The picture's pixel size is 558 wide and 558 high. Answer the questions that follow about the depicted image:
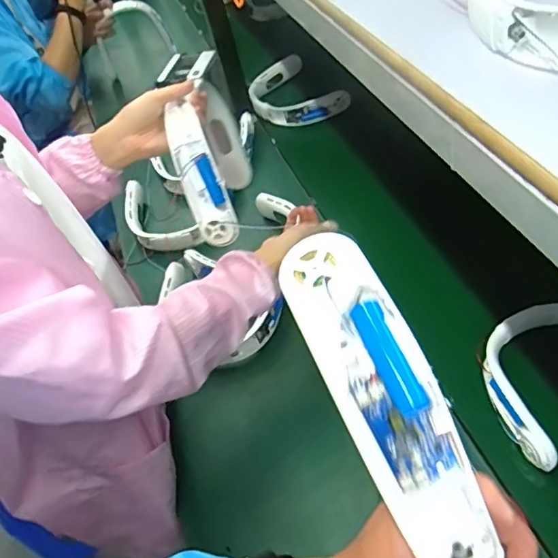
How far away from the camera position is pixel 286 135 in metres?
1.224

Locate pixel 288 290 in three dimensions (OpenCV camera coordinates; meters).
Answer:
(0.006, 0.007, 0.313)

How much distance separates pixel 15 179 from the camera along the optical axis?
47.7 cm

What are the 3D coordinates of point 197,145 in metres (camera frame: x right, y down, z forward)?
(-0.105, -0.171, 0.665)

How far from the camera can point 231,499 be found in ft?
2.361

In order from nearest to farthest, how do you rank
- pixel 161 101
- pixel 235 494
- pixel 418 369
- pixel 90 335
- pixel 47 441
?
pixel 418 369, pixel 90 335, pixel 47 441, pixel 161 101, pixel 235 494

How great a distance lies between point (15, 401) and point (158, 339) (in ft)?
0.432

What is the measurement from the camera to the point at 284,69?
129.0 cm

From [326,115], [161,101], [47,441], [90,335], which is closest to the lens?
[90,335]

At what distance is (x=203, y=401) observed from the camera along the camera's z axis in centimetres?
81.3

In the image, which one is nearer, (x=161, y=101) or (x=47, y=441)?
(x=47, y=441)

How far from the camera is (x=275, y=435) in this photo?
757mm

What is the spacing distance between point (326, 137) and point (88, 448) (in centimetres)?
86.8

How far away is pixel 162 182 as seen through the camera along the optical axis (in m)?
1.138

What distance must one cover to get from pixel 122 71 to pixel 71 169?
1.042 m

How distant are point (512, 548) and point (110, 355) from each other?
32.9cm

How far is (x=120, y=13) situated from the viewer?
137.5 cm

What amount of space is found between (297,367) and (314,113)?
2.114 ft

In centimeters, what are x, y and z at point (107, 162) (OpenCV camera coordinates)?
(-21.4, -14.4, 64.7)

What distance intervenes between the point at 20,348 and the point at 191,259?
58.0 cm

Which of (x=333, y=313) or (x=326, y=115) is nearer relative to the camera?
(x=333, y=313)

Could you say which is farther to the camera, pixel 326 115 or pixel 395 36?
pixel 326 115

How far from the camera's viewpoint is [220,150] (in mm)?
823
